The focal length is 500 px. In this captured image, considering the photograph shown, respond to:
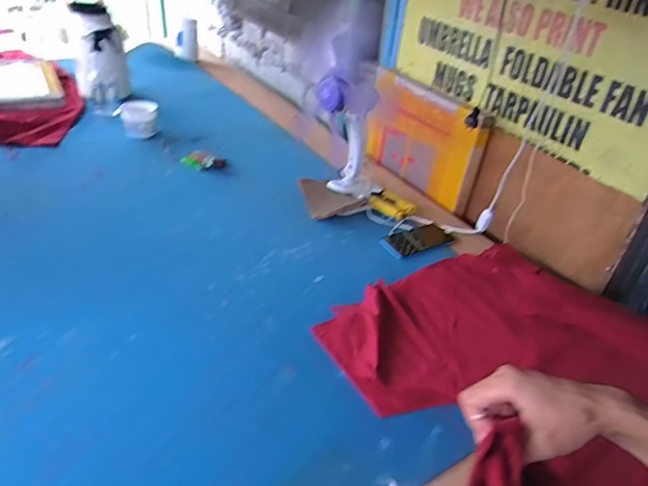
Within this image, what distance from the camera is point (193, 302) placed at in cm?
88.0

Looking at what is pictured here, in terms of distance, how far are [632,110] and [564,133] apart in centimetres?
13.7

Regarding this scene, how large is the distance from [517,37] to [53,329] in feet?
3.487

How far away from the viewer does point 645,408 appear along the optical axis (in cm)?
39.0

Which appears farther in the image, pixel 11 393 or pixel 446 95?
pixel 446 95

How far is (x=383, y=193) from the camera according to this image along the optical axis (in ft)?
3.922

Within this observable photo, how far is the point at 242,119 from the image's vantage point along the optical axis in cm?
152.1

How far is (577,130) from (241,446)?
2.839 ft

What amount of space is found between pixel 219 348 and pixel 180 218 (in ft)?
1.238

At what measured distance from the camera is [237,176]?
124.4 cm

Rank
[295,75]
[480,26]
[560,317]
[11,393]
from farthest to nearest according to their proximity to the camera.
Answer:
[295,75], [480,26], [560,317], [11,393]

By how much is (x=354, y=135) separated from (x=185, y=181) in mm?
414

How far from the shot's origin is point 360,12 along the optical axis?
1475mm

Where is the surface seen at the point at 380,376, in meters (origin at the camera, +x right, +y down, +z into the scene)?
(0.084, 0.199, 0.742)

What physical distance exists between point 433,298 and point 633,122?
513 mm

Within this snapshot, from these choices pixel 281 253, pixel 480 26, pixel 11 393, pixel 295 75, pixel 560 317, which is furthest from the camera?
pixel 295 75

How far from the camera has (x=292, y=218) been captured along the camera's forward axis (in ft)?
3.546

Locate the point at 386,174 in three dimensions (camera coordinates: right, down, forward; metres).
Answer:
(0.168, -0.185, 1.342)

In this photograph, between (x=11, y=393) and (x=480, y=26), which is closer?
(x=11, y=393)

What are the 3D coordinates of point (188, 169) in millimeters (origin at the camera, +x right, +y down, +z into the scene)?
(-333, -182, 1256)

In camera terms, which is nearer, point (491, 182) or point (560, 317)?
point (560, 317)

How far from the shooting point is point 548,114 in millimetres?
1026

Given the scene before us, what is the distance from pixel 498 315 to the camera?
34.55 inches
